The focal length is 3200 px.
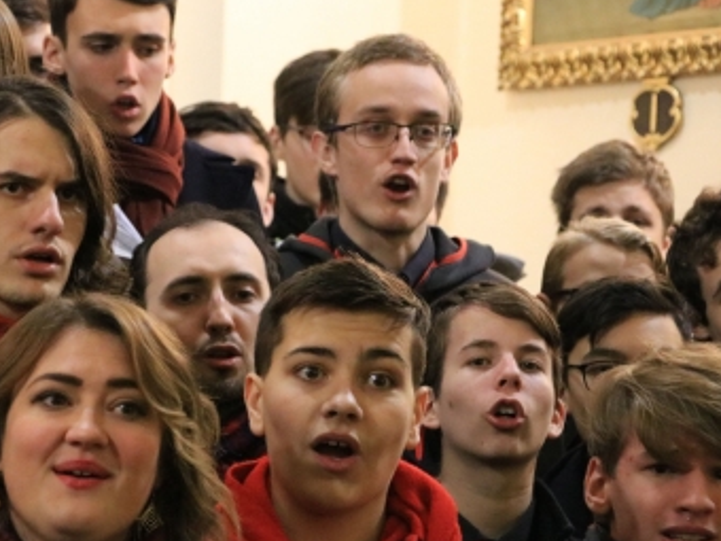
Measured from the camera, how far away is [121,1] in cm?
757

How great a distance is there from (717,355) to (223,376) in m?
0.98

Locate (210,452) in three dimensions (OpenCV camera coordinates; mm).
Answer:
(-262, 319, 5612)

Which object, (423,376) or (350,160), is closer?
(423,376)

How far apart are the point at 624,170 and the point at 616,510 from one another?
9.88 feet

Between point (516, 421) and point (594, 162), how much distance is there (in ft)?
8.87

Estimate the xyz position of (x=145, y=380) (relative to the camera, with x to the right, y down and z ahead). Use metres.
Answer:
(-0.33, 0.17, 4.98)

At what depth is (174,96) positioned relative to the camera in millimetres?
12451

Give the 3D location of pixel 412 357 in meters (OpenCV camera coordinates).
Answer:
(0.09, 0.15, 5.54)

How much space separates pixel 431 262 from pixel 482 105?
242 inches

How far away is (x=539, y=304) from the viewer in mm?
6392

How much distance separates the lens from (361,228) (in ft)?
23.4

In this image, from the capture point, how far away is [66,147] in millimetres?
6189

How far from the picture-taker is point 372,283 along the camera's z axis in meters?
5.56

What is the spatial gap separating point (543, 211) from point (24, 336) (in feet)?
25.9

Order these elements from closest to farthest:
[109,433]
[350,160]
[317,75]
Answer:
[109,433] < [350,160] < [317,75]

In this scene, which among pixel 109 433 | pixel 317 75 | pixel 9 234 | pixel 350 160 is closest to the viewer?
pixel 109 433

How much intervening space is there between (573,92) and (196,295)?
6.38 m

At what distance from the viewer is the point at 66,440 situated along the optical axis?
4833 mm

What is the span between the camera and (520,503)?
615 cm

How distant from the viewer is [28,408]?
491 centimetres

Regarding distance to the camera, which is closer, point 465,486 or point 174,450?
point 174,450
